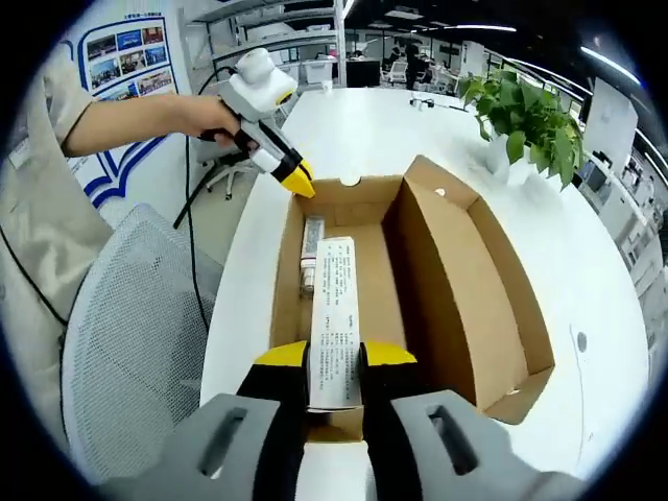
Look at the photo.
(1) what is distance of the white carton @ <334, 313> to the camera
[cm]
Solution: ~12.3 cm.
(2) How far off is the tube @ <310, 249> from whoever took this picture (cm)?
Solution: ~28.3 cm.
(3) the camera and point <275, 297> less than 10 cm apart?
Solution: No.
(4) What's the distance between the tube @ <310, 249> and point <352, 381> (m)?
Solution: ~0.201 m.
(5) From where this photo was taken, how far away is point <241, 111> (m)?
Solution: ~0.194 m.
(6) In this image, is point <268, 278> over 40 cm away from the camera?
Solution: No.
